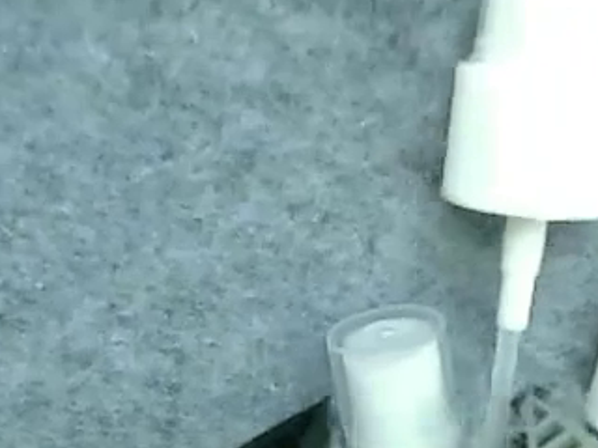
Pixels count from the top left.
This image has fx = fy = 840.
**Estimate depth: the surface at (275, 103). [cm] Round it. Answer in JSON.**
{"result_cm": 12}

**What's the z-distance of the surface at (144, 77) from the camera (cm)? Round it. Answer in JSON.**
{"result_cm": 12}

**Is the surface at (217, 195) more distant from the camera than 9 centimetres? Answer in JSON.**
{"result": true}

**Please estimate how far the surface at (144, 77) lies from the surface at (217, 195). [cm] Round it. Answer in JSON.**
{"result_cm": 2}

